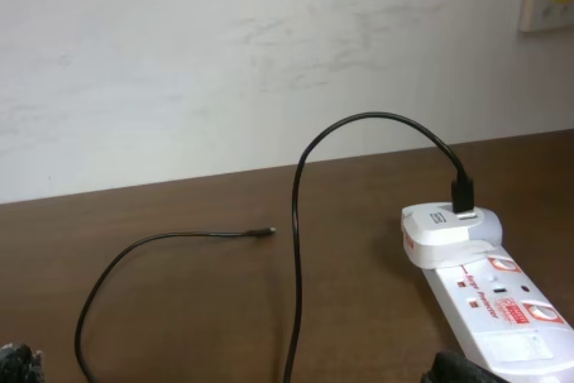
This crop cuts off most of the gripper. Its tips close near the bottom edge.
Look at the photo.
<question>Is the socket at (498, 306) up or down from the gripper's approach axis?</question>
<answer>Move down.</answer>
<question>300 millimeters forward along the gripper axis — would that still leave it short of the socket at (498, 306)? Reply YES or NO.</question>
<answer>NO.</answer>
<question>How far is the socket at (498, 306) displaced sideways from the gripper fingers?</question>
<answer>That's 183 millimeters right.</answer>
